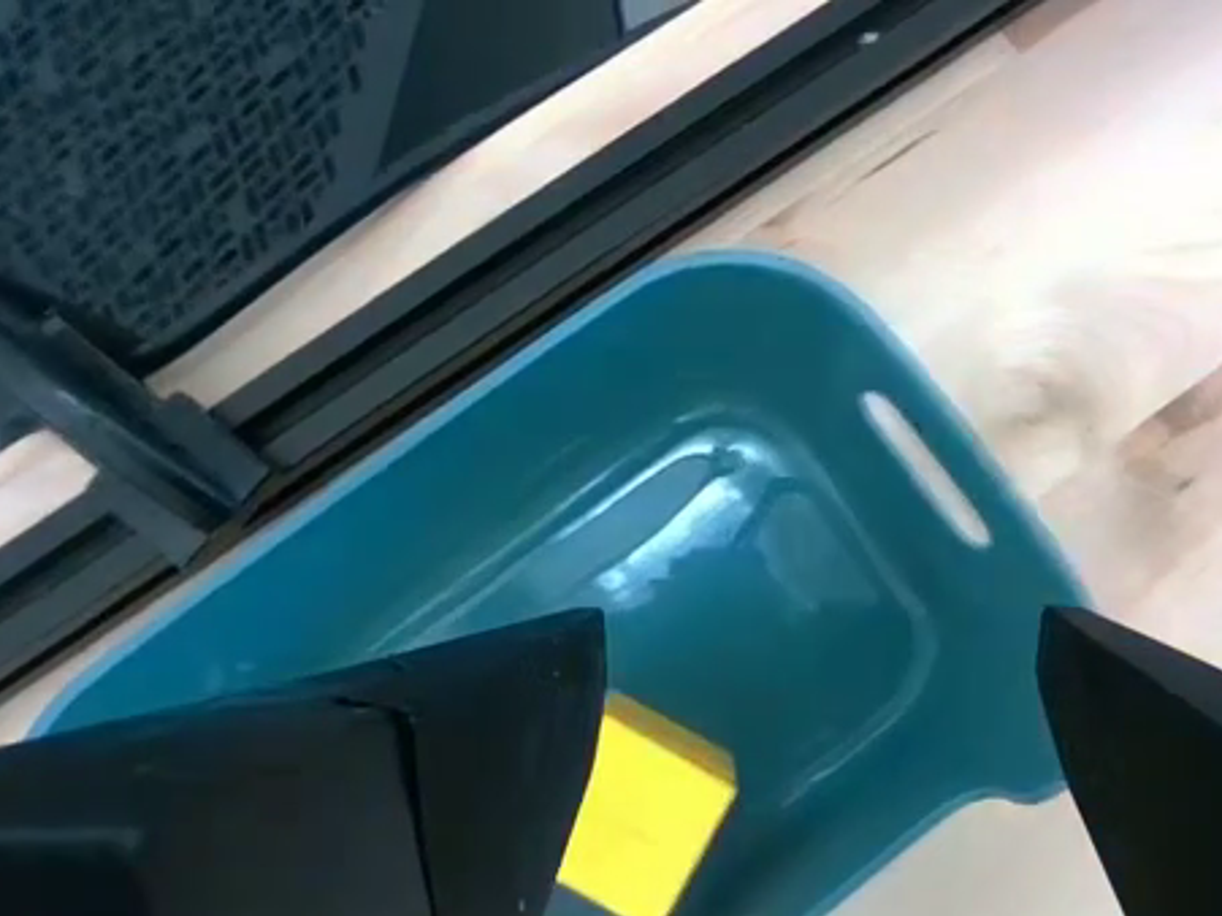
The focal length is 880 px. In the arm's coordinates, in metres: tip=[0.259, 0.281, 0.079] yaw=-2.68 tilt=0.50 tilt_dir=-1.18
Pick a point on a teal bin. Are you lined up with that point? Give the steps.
Teal bin: pixel (676, 475)
Spot straight below the gripper: (776, 642)
Offset right in the picture ≈ -0.022 m
Offset up in the picture ≈ 0.035 m
Picture right, in the arm's axes = (cos(yaw), sin(yaw)) = (cos(-2.68), sin(-2.68)) = (-0.895, -0.445)
Picture up, in the arm's axes = (-sin(yaw), cos(yaw)) = (0.445, -0.895)
Move = offset right · picture right + offset up · picture up = -0.022 · (-0.895, -0.445) + 0.035 · (0.445, -0.895) = (0.035, -0.022) m
New position = tip + move = (0.259, 0.281) + (0.035, -0.022) = (0.294, 0.259) m
Length of the move = √(0.035² + (-0.022)²) = 0.041 m
Lined up (within 0.02 m)? 0.041 ≥ 0.02, so no
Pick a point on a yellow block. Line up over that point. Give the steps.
Yellow block: pixel (659, 795)
Spot straight below the gripper: (776, 642)
Offset right in the picture ≈ -0.022 m
Offset up in the picture ≈ -0.027 m
Picture right, in the arm's axes = (cos(yaw), sin(yaw)) = (cos(-2.68), sin(-2.68)) = (-0.895, -0.445)
Picture up, in the arm's axes = (-sin(yaw), cos(yaw)) = (0.445, -0.895)
Move = offset right · picture right + offset up · picture up = -0.022 · (-0.895, -0.445) + (-0.027) · (0.445, -0.895) = (0.008, 0.034) m
New position = tip + move = (0.259, 0.281) + (0.008, 0.034) = (0.267, 0.315) m
Length of the move = √(0.008² + 0.034²) = 0.035 m
Lined up already (within 0.02 m)? 0.035 ≥ 0.02, so no
